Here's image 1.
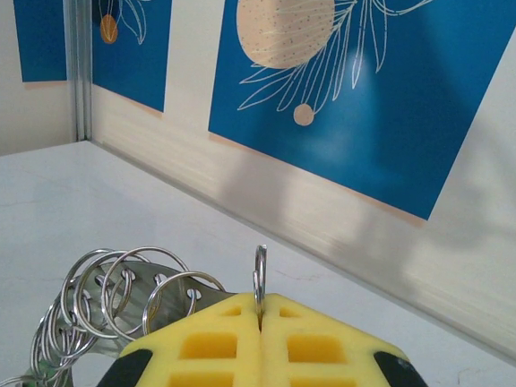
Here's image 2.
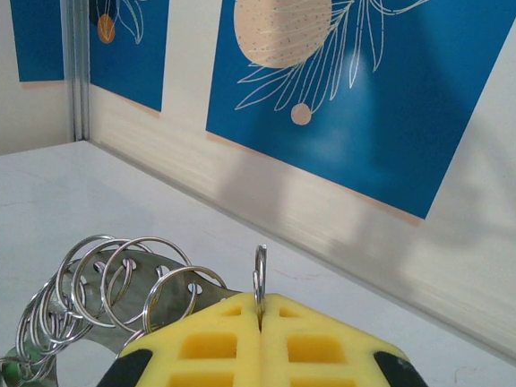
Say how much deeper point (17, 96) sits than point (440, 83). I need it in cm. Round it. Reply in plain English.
Point (17, 96) sits 31 cm further back.
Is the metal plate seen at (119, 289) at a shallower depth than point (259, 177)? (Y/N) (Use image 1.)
Y.
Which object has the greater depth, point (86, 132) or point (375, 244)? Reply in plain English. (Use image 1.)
Point (86, 132), it's more distant.
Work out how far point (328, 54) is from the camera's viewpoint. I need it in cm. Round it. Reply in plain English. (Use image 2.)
It's roughly 51 cm from the lens.
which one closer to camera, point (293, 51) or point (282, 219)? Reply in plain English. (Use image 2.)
Point (293, 51) is closest.
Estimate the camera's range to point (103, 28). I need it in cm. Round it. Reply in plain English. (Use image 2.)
Roughly 76 cm.
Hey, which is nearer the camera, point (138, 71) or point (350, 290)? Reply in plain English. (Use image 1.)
Point (350, 290) is closer to the camera.
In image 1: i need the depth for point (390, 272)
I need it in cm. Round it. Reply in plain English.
Roughly 56 cm from the viewpoint.
